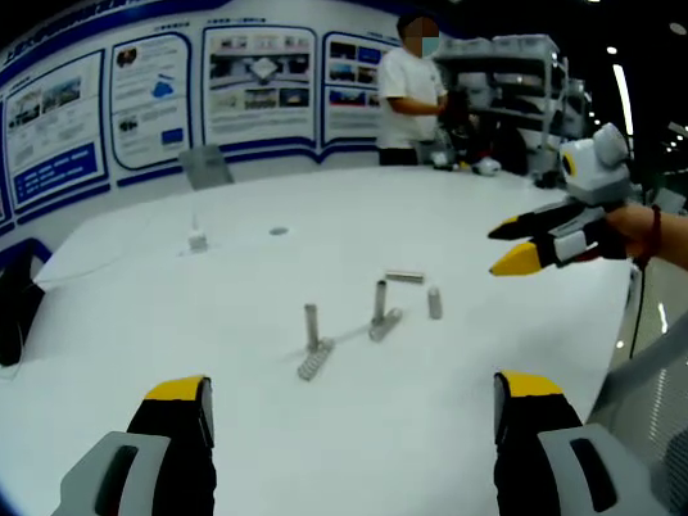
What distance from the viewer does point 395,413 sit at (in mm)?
212

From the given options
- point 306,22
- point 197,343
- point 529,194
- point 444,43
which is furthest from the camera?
point 444,43

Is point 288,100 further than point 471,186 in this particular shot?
Yes

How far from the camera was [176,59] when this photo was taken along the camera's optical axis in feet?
4.371

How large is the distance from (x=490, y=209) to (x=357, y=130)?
1994mm

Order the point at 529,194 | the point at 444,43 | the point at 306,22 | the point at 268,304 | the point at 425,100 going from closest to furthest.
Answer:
1. the point at 268,304
2. the point at 529,194
3. the point at 425,100
4. the point at 306,22
5. the point at 444,43

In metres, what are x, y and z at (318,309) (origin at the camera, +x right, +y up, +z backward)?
(-0.032, -0.067, -0.346)

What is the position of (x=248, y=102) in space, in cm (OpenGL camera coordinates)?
(-76.2, 122.6, -180.0)

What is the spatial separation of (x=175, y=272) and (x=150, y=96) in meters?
1.928

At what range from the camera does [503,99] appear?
1.820m

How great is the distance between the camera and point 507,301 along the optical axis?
35.1cm

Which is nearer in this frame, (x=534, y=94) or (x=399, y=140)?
(x=399, y=140)

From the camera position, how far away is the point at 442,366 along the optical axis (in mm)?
258

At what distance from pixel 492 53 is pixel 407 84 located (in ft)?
4.564

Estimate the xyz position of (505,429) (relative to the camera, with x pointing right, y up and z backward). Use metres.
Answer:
(0.054, -0.058, -0.066)

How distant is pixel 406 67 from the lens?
1242 mm

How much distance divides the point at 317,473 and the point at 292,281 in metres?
0.280

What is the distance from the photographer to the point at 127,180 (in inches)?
61.70

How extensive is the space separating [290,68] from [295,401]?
92.67 inches

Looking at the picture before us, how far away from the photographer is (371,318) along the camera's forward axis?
0.331 metres

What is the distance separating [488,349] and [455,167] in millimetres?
1282

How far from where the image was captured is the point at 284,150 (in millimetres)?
2158

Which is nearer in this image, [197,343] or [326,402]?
[326,402]
